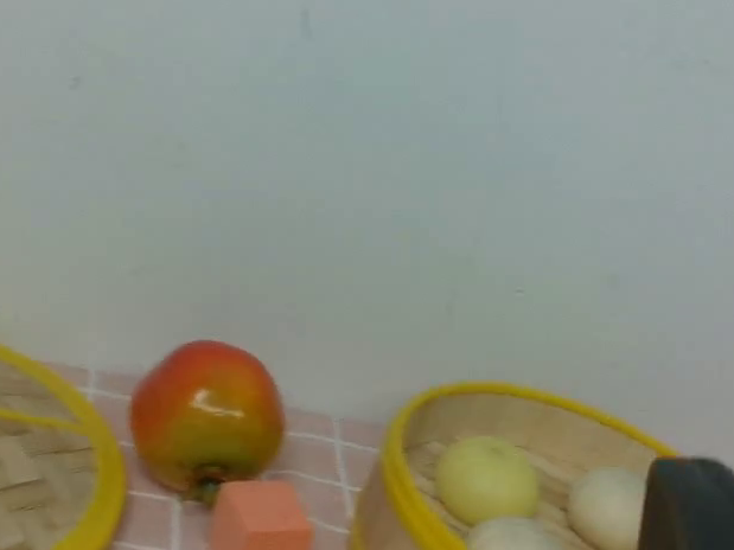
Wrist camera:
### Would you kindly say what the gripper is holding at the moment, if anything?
Nothing that can be seen.

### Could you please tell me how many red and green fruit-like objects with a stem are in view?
There is one.

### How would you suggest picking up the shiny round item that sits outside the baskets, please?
Grip it gently around its sides.

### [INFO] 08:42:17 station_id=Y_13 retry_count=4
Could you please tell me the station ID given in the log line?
The station ID is Y_13.

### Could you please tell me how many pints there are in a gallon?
There are eight pints in a gallon.

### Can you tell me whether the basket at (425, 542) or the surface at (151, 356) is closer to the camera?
The basket at (425, 542).

